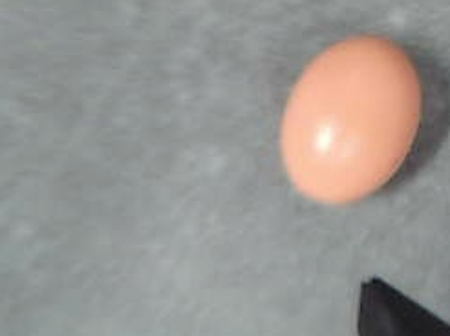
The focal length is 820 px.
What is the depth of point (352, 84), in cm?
26.9
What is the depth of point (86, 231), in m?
0.324
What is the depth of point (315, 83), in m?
0.277
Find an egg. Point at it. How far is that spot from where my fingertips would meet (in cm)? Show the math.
Where the fingertips would meet: at (162, 308), depth ~ 12.3 cm
Egg: at (353, 121), depth ~ 26.4 cm
Ahead = object depth - fingertip depth = 26.4 - 12.3 = 14.1 cm
Right of the fingertips ~ 6.3 cm
Down from the fingertips ~ -2.6 cm
Total distance = sqrt(ahead**2 + right**2 + down**2) = sqrt(14.1**2 + 6.3**2 + (-2.6)**2) = 15.7 cm
